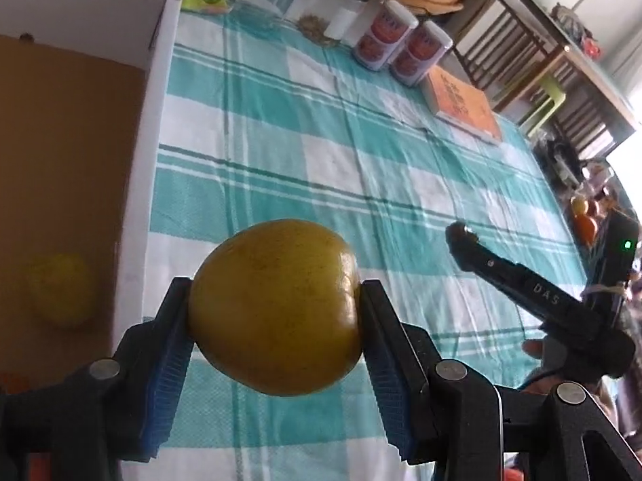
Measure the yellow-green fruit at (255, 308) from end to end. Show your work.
Physical span ≈ 4.2 cm
Edge pixels: (189, 310), (356, 305)
Span in pixels = √((356 - 189)² + (310 - 305)²) = 167 px
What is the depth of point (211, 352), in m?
0.10
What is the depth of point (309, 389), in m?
0.10
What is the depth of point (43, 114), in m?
0.34
